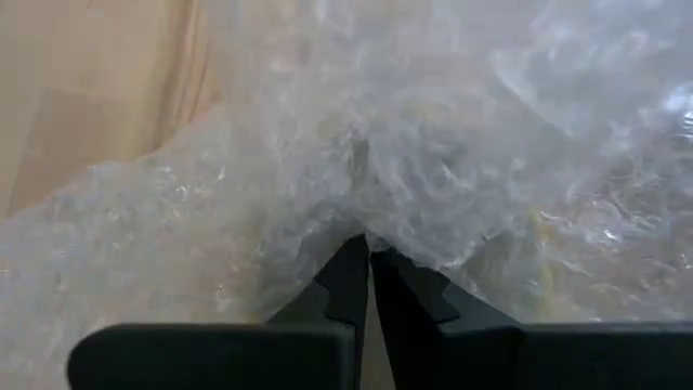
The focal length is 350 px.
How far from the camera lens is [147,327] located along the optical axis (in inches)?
1.39

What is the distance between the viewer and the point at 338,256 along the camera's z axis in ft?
0.293

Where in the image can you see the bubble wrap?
(363, 221)

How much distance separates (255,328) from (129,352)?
0.043ft

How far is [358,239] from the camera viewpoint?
102mm

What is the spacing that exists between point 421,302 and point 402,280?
1.1cm

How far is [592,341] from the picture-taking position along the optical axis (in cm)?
3.6

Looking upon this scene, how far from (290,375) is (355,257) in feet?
0.172

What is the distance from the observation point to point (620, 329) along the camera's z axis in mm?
36

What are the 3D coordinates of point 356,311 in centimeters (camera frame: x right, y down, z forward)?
(0.2, 2.1, 6.3)

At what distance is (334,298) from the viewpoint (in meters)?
0.067

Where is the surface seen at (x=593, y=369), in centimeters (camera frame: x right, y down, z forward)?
(2.7, 1.9, 3.7)

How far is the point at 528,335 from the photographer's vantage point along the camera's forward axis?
3.5 cm

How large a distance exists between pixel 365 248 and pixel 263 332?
62 mm

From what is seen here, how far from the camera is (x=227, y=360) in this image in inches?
1.42
